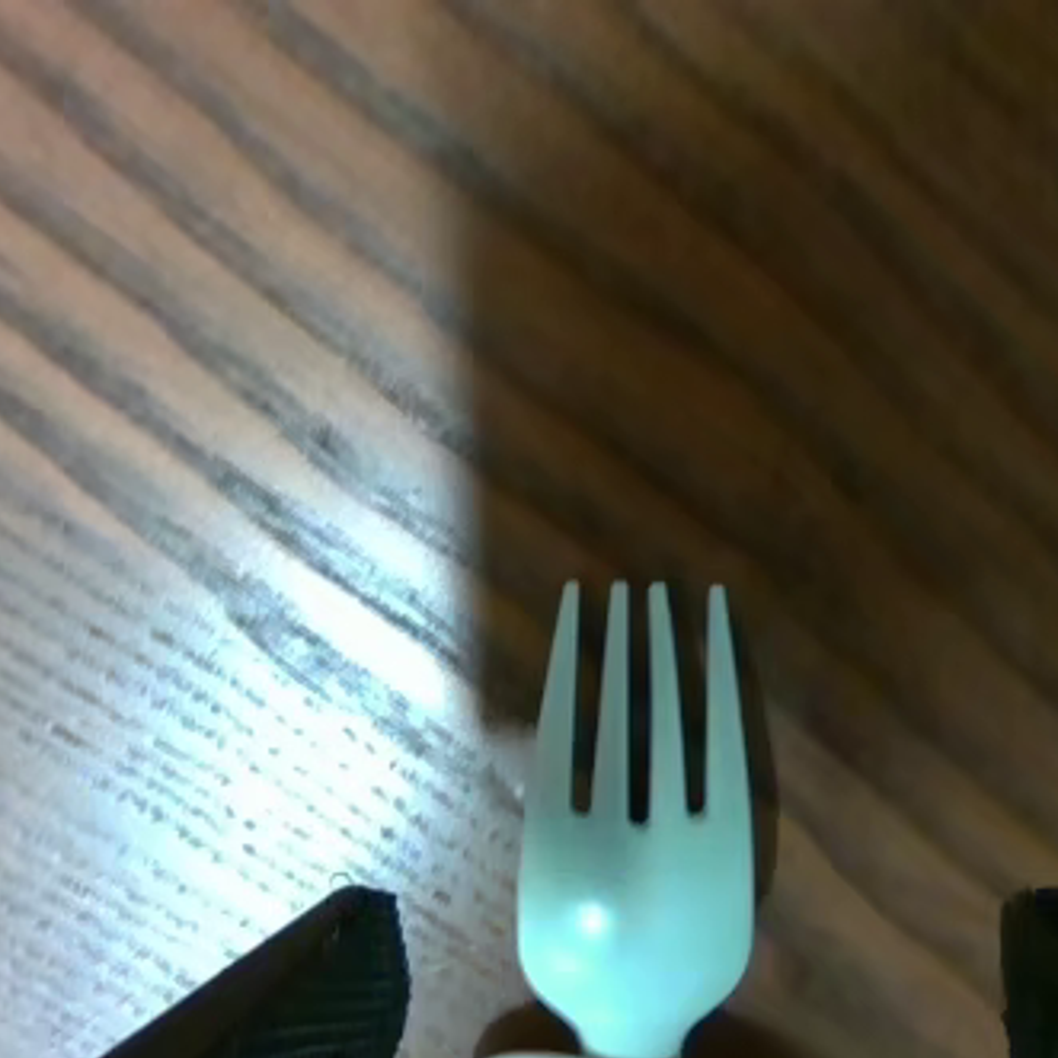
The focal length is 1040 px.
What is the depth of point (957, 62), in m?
0.096
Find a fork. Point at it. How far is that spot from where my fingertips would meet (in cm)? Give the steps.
Where the fingertips would meet: pixel (677, 945), depth ~ 9.5 cm
Fork: pixel (637, 890), depth ~ 11.2 cm
Ahead = object depth - fingertip depth = 11.2 - 9.5 = 1.7 cm
Right of the fingertips ~ -0.4 cm
Down from the fingertips ~ 0.0 cm
Total distance = sqrt(ahead**2 + right**2 + down**2) = sqrt(1.7**2 + (-0.4)**2 + 0.0**2) = 1.7 cm
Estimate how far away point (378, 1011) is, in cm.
10.2
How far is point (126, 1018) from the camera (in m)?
0.129
